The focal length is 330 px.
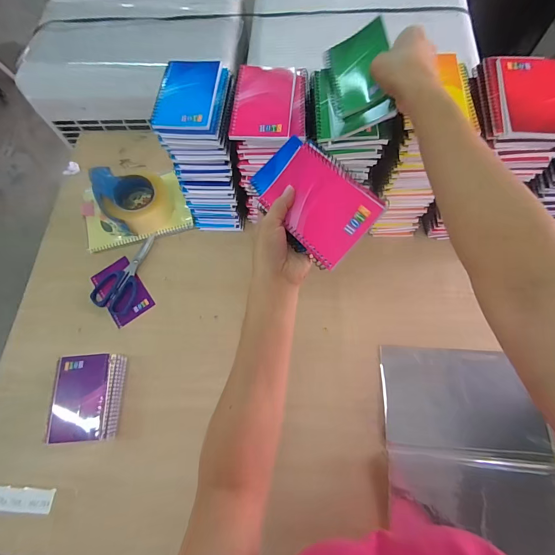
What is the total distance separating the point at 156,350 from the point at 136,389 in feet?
0.243

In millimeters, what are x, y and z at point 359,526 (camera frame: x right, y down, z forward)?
(124, 377, 500)

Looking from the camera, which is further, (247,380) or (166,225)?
(166,225)

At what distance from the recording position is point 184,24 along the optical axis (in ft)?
2.577

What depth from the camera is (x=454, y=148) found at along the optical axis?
11.43 inches

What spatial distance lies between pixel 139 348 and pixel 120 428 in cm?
13.6

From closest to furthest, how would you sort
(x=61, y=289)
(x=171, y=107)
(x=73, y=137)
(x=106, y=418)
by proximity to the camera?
(x=171, y=107) < (x=106, y=418) < (x=61, y=289) < (x=73, y=137)

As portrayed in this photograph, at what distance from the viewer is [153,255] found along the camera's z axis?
2.246ft

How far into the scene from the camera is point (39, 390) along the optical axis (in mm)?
582

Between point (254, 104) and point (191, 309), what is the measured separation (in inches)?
14.94

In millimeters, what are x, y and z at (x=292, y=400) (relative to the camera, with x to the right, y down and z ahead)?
(26, 212, 571)

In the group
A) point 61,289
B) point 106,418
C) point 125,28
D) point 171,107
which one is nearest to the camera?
point 171,107

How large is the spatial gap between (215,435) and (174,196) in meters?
0.538

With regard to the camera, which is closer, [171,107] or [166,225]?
[171,107]

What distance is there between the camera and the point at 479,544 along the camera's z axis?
0.234m

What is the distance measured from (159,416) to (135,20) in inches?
35.17

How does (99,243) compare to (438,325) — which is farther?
(99,243)

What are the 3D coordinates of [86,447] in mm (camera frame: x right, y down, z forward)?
(-319, 284, 551)

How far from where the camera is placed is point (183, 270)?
672mm

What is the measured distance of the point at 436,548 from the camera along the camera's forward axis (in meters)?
0.233

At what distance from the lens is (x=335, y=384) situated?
0.576 meters

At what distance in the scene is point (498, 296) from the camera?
25.3 centimetres

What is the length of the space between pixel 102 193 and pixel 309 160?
0.482 meters
